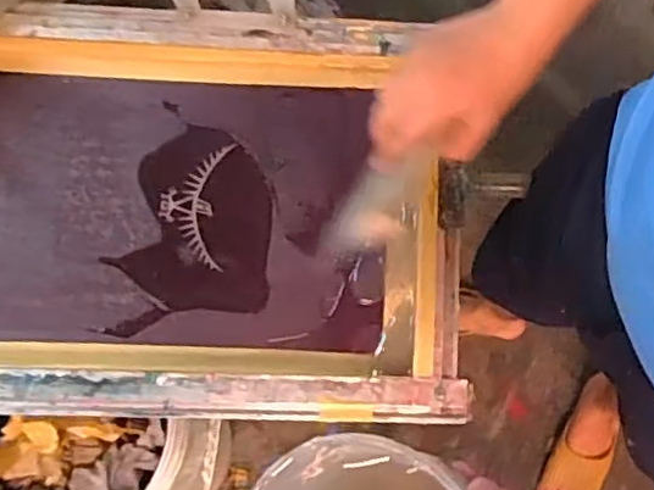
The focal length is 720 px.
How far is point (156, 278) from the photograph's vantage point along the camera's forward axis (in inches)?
27.88

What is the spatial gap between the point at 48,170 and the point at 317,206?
0.254 metres

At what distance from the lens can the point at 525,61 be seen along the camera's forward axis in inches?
18.77

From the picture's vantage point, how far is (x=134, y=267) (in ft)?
2.337

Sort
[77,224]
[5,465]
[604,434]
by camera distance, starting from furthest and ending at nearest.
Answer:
1. [604,434]
2. [5,465]
3. [77,224]

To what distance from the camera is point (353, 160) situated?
728 mm

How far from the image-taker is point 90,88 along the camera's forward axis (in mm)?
757

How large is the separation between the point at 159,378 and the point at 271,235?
162mm

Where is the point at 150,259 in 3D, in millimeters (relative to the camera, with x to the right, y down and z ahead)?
(-159, 12, 713)

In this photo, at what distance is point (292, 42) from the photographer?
73.2 cm

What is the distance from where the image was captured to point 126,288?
70.9cm

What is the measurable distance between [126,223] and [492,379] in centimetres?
79.5

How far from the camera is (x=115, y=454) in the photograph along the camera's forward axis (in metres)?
1.005

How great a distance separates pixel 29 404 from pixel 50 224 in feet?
0.541

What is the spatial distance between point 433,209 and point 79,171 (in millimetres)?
339

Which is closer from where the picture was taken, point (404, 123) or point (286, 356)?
point (404, 123)

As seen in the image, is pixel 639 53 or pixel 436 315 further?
pixel 639 53

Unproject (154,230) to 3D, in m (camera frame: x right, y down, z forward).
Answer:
(-0.157, -0.014, 0.719)

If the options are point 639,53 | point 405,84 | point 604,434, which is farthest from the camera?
point 639,53

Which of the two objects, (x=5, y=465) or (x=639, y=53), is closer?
(x=5, y=465)

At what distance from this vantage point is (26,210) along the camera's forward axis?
28.85 inches

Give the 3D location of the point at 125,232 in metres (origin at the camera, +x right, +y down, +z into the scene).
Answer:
(-0.184, -0.013, 0.722)

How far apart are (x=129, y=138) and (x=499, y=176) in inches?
14.20
